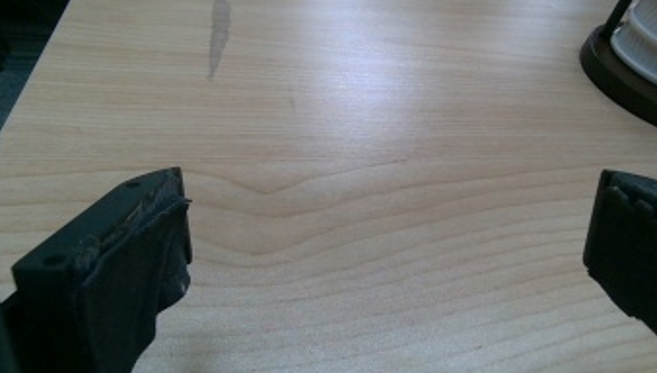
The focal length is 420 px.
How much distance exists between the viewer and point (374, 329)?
11.9 cm

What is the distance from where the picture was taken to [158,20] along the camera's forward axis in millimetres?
211

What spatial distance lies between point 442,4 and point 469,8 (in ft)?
0.06

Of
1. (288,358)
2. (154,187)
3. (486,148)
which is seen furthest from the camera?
(486,148)

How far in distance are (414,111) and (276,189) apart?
0.257ft

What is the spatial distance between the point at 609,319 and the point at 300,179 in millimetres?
111

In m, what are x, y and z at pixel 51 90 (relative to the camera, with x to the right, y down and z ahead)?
(-0.109, -0.038, 0.168)

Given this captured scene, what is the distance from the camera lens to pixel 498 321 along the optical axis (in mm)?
126

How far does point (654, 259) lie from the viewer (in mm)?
73

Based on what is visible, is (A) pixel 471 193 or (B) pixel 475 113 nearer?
(A) pixel 471 193

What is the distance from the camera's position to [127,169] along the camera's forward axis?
0.481ft

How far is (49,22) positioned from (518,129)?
1.32 metres

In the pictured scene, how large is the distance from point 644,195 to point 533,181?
98 millimetres

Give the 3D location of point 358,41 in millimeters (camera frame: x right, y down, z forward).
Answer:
(16, -78, 224)

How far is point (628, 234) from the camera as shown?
7.8 cm

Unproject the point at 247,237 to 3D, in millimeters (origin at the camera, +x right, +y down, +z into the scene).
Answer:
(-25, 16, 134)

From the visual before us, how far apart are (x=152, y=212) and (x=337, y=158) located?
0.10m

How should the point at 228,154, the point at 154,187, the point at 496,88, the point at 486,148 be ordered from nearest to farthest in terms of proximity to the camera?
the point at 154,187 → the point at 228,154 → the point at 486,148 → the point at 496,88

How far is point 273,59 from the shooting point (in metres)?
0.20

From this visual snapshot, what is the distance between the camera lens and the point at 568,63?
24.1 centimetres

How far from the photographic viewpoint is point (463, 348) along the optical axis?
11.9 cm

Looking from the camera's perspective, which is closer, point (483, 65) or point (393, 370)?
point (393, 370)

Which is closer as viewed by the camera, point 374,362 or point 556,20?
point 374,362
